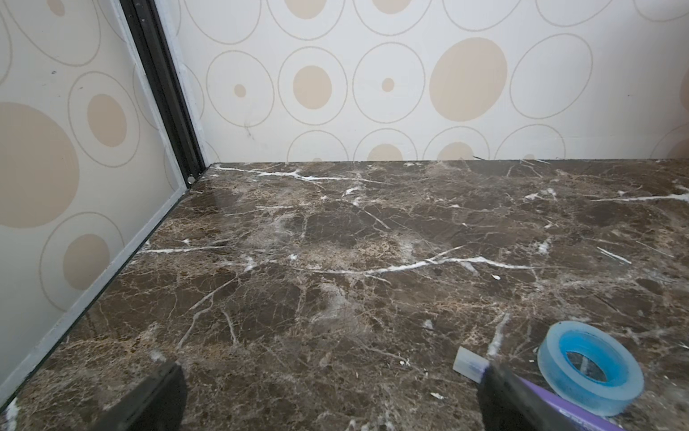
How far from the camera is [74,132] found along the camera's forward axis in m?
0.306

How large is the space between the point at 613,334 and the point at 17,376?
474 millimetres

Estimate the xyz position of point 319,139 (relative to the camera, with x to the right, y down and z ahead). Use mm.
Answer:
(-41, -116, 483)

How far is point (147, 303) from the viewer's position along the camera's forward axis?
259 mm

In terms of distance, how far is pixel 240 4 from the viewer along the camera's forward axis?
0.385 meters

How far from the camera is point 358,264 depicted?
28.9 centimetres

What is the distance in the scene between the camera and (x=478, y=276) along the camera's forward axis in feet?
0.897

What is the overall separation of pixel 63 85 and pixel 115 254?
0.600 feet

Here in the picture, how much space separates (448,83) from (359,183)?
19.1cm

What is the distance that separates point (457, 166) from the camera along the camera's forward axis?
1.414ft

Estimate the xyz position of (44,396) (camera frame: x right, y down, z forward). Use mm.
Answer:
(-206, 116, 200)

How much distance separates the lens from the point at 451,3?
380mm

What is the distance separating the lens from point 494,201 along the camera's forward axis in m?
0.363

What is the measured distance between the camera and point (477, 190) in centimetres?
38.3

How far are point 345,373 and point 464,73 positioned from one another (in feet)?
1.304

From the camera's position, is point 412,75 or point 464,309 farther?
point 412,75

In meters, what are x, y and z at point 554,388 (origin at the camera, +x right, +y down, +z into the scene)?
(0.132, 0.102, 0.197)

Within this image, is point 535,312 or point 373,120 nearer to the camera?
point 535,312

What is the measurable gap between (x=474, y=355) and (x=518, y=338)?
0.143 ft

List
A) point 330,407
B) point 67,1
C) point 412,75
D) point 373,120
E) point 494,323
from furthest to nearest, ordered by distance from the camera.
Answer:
1. point 373,120
2. point 412,75
3. point 67,1
4. point 494,323
5. point 330,407

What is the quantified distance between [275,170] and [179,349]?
27.3cm

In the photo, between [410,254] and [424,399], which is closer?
[424,399]

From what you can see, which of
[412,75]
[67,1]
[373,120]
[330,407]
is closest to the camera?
[330,407]
